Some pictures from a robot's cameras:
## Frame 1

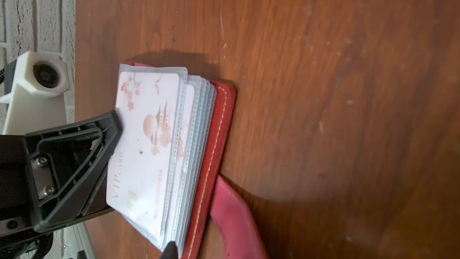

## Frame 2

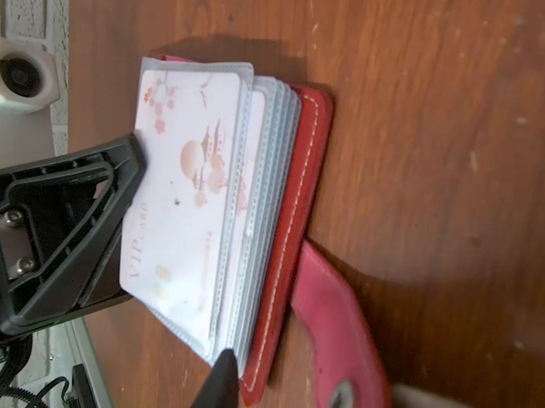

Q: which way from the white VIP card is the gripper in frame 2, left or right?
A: right
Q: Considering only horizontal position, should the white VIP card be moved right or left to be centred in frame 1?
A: right
